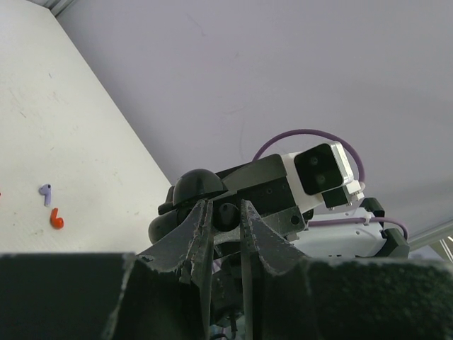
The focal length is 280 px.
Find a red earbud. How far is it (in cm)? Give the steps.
Position in the image: (56, 220)
Endpoints: (51, 210), (60, 229)
Size in the image = √((60 − 51)² + (229 − 210)²) = 21 px
Actual size ≈ 3.1 cm
Distance from the camera = focal length × actual size ÷ size in the image = 280 × 3.1 ÷ 21 = 41.3 cm
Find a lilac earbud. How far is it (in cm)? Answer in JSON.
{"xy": [45, 193], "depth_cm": 40.7}
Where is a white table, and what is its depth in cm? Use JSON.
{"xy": [63, 127], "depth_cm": 51.3}
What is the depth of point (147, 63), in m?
0.723
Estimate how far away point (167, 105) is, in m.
0.745
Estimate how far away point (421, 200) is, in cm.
72.1
